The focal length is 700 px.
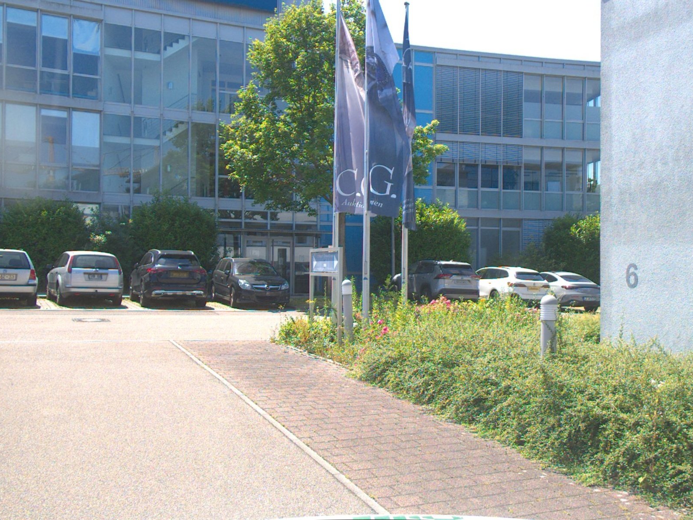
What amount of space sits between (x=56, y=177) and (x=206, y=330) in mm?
16535

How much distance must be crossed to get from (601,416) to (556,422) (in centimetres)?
37

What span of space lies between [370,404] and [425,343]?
1085 millimetres

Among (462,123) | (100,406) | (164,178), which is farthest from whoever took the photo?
(462,123)

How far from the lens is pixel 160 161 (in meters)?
30.3

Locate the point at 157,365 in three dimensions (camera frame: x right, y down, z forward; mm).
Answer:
(-2640, 1404, 9880)

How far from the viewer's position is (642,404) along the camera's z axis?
5102 mm

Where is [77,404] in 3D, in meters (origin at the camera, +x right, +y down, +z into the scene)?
(-2.73, 1.40, 7.23)

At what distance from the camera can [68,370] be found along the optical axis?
9338 millimetres

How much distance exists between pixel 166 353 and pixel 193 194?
21884 mm

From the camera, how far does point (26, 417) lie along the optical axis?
21.7ft

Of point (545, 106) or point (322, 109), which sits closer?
point (322, 109)

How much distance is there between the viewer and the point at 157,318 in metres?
17.9

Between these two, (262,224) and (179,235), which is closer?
(179,235)

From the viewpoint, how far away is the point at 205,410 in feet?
22.9

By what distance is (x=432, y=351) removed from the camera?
25.2ft

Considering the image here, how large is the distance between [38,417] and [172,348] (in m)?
5.26

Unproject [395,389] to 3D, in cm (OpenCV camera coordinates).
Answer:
(57, 143, 812)

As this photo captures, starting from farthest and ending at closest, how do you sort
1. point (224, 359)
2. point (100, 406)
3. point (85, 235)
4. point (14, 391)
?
1. point (85, 235)
2. point (224, 359)
3. point (14, 391)
4. point (100, 406)

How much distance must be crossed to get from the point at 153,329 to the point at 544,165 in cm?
2631

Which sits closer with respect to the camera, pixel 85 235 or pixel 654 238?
pixel 654 238

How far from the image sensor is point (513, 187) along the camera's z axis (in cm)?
3682

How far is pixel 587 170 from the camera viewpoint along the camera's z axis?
41.8 m
